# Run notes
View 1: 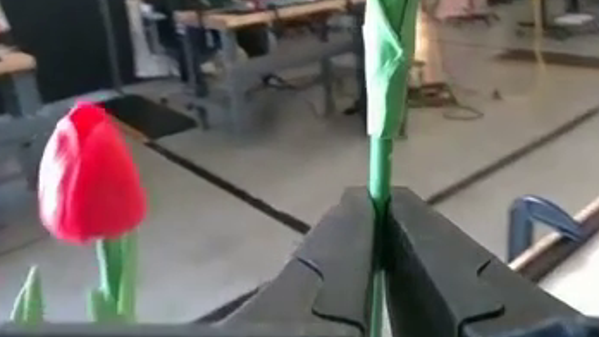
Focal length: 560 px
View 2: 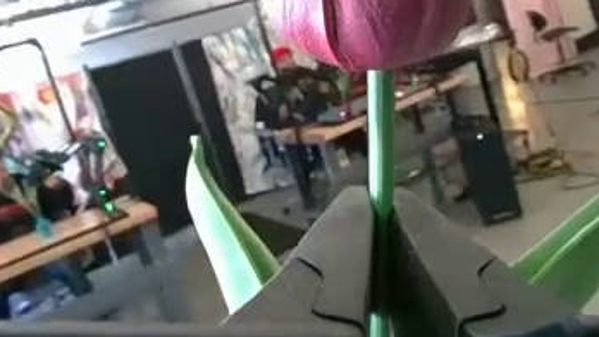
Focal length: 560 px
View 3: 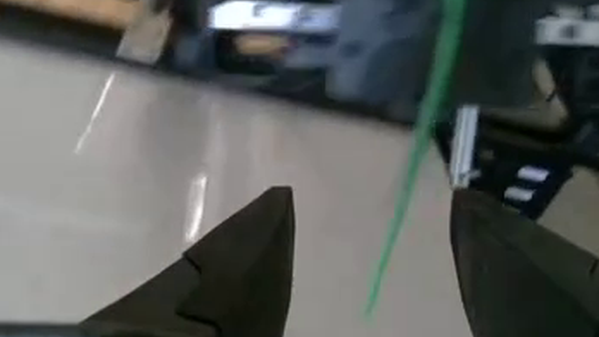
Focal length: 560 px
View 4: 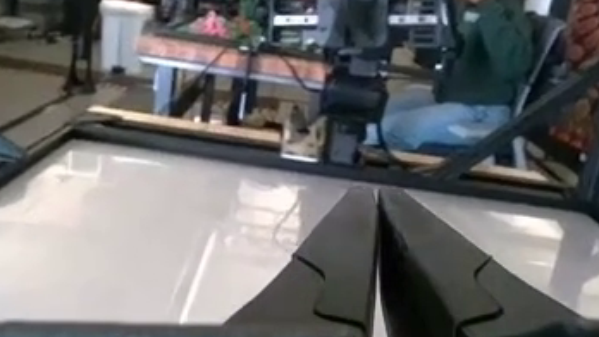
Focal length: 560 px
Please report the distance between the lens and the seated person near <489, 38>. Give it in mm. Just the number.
1960
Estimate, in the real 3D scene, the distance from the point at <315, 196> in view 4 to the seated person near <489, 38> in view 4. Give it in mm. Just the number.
1524
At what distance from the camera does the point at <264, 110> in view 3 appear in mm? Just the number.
719
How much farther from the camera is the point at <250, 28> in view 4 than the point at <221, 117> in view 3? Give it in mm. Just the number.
1340
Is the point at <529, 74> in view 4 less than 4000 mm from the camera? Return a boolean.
true
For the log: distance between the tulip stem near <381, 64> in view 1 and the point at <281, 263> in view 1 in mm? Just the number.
2317
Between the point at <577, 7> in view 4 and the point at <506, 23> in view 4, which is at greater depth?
point at <577, 7> in view 4
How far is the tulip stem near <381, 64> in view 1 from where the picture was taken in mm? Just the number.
89
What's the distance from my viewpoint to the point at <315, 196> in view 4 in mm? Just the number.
689
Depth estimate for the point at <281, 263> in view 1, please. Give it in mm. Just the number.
2368
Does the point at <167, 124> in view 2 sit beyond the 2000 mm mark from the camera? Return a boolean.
true
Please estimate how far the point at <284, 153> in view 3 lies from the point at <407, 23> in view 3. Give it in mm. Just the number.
499
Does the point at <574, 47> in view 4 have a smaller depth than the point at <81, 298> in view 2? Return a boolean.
false
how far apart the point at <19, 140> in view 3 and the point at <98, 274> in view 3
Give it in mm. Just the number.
182
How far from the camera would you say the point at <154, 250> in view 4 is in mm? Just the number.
516
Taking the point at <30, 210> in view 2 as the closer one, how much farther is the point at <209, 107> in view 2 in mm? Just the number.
1921
